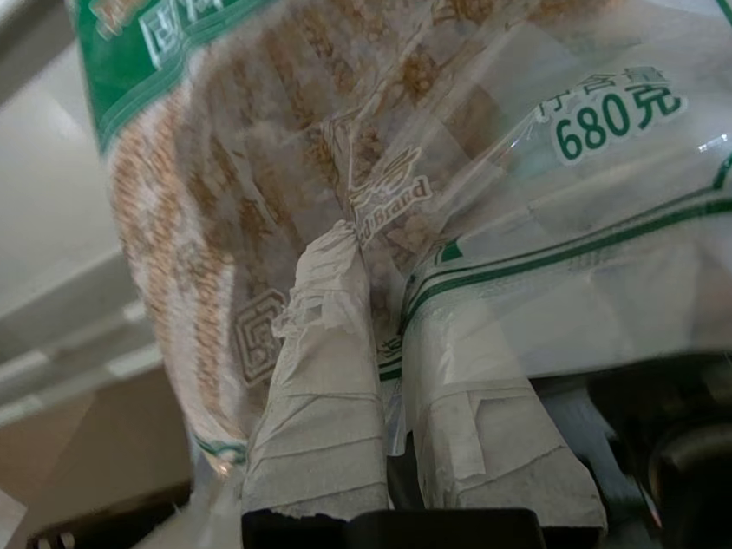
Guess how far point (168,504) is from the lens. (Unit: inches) 22.3
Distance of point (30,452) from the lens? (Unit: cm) 165.7
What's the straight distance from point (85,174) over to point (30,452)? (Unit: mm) 1443
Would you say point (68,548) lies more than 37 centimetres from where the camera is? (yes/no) Yes
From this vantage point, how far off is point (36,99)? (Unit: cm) 54.6
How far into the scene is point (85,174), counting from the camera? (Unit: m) 0.599
